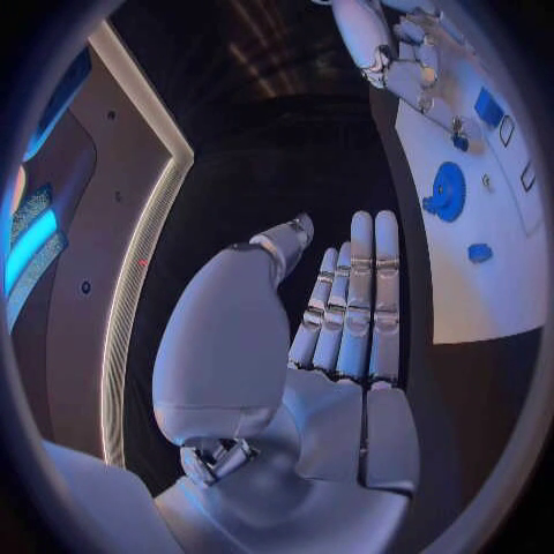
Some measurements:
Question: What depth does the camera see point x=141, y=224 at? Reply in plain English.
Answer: Looks like 91.9 cm.

